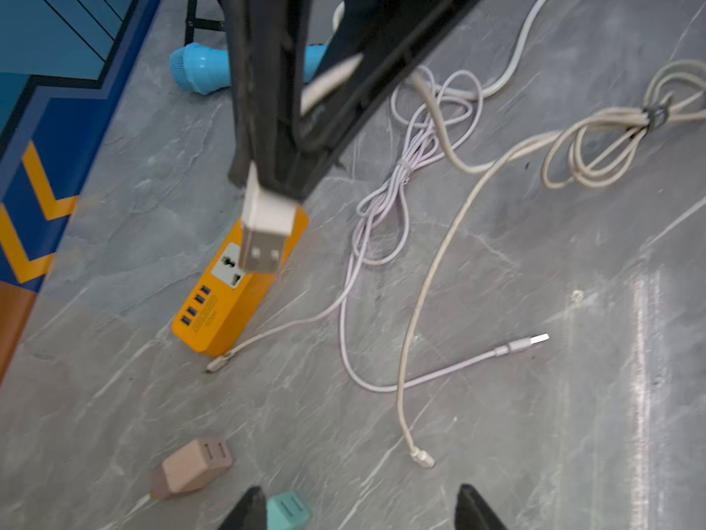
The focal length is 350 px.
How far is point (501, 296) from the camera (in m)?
0.28
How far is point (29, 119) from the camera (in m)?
0.43
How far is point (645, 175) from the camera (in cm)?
28.1
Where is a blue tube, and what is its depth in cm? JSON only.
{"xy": [198, 63], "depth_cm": 40.9}
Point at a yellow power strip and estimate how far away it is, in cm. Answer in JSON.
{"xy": [225, 297], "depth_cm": 31.7}
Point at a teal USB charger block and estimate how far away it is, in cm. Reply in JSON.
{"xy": [288, 514], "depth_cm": 24.7}
